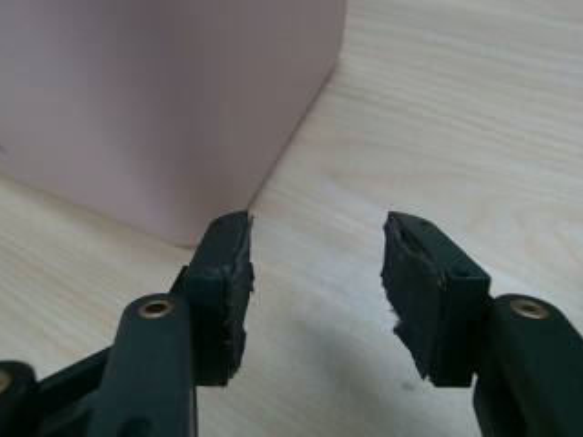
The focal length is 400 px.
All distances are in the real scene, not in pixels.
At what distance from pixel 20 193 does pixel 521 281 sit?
0.667ft

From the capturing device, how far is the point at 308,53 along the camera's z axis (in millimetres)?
169

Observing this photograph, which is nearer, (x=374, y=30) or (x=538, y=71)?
(x=538, y=71)

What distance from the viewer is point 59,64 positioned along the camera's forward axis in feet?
0.289

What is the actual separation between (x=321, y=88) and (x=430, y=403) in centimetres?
15.1

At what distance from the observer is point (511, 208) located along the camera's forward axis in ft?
0.518

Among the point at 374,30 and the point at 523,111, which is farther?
the point at 374,30

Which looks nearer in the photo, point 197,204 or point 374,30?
point 197,204

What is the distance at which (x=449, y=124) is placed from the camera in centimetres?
18.6

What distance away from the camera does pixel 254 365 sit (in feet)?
0.417

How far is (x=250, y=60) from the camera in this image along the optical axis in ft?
0.351

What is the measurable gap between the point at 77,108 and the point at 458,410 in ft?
0.445

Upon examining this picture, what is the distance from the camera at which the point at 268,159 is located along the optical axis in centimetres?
16.3

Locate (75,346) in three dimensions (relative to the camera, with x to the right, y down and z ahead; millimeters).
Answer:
(-73, 43, 131)

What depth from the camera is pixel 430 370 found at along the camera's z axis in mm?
78

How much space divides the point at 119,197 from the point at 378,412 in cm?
10.7

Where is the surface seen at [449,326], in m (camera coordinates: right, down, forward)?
(0.029, 0.020, 0.073)
